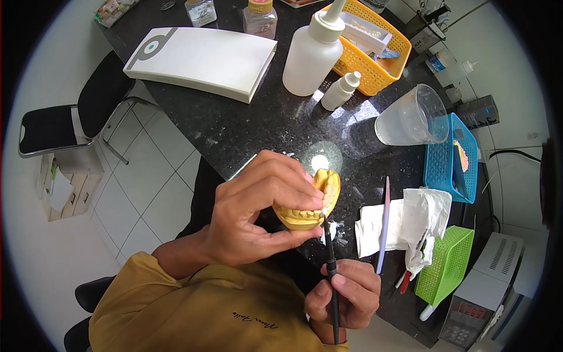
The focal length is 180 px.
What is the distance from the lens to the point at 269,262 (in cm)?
40.4

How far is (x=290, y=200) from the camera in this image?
0.128 metres

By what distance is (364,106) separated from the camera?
0.712 ft

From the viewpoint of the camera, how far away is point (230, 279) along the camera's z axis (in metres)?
0.331

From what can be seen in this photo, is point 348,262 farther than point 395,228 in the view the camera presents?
No

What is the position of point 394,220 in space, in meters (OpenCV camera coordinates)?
(0.172, 0.054, 0.224)

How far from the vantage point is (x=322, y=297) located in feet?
0.444

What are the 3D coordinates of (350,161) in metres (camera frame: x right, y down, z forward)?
(0.091, -0.027, 0.215)

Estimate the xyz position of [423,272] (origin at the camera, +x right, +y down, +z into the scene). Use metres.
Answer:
(0.269, 0.167, 0.224)

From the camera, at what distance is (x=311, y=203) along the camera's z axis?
13.5 cm

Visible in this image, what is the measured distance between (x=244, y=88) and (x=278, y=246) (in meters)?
0.164

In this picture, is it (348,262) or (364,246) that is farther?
(364,246)

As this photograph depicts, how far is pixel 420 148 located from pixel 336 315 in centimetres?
27.5

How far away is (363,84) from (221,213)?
231mm

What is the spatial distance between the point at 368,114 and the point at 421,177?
14.2 centimetres

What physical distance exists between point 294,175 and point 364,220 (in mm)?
134

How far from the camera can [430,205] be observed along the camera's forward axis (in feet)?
0.573

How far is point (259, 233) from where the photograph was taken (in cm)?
15.5

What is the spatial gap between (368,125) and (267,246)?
201mm

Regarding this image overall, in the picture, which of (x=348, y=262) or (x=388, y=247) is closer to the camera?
(x=348, y=262)

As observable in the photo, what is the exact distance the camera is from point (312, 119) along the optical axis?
0.208m
